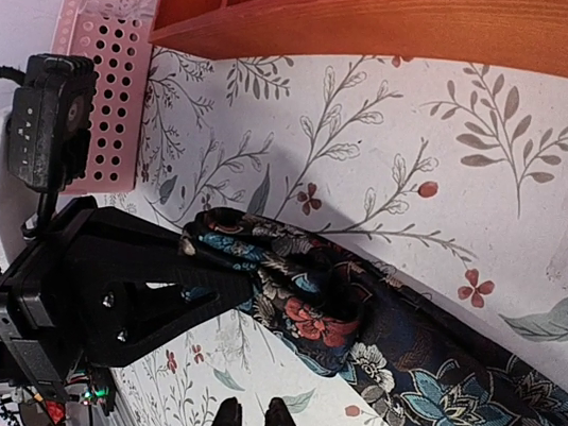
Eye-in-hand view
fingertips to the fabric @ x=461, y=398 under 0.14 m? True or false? True.
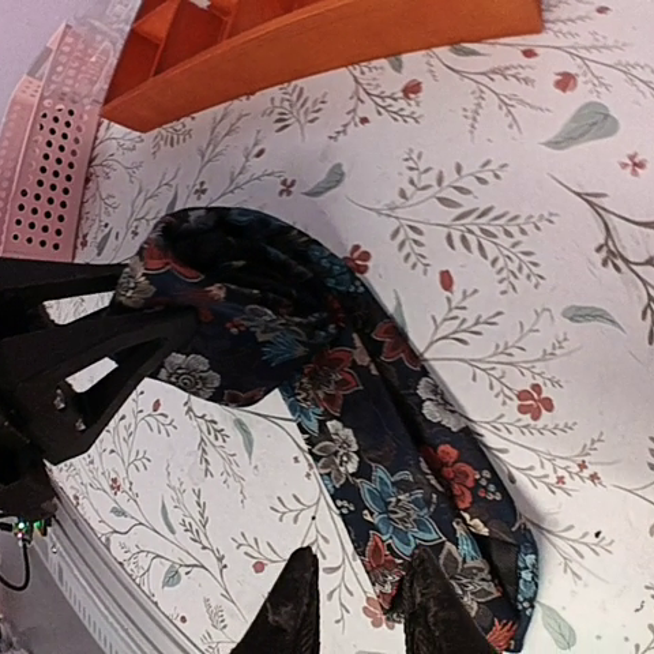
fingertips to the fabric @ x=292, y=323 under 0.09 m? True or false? False.
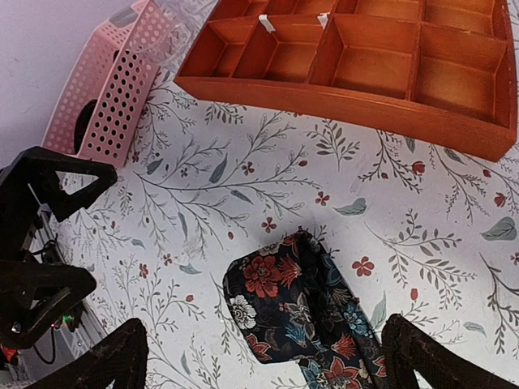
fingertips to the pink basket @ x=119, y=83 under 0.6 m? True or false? True.
